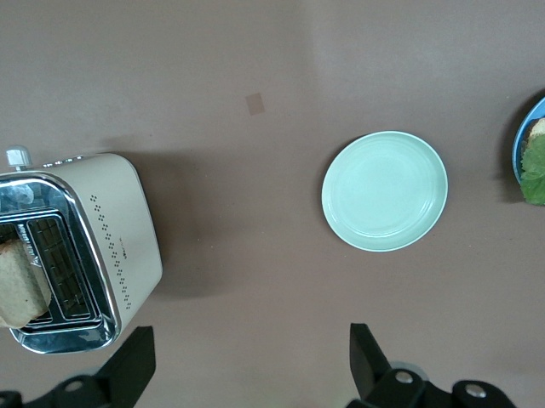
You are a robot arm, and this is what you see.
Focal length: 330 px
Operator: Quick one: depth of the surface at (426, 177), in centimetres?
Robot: About 52.5 cm.
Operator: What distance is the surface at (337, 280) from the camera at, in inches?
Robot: 23.5 in, roughly.
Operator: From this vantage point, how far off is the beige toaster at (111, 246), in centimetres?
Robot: 43.2 cm.
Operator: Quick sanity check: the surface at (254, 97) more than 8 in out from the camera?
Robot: Yep
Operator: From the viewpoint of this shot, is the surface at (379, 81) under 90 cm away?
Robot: Yep
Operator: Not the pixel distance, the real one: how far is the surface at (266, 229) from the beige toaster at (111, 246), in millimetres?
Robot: Roughly 244 mm.
